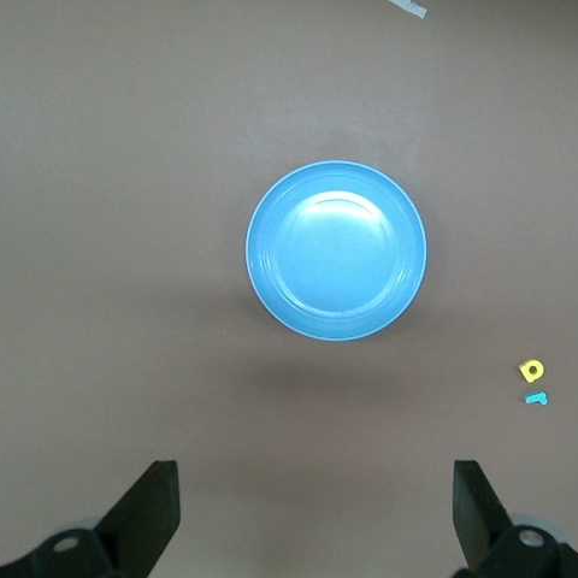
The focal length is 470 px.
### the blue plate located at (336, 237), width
Maybe 0.197 metres.

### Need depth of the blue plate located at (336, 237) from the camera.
About 0.527 metres from the camera.

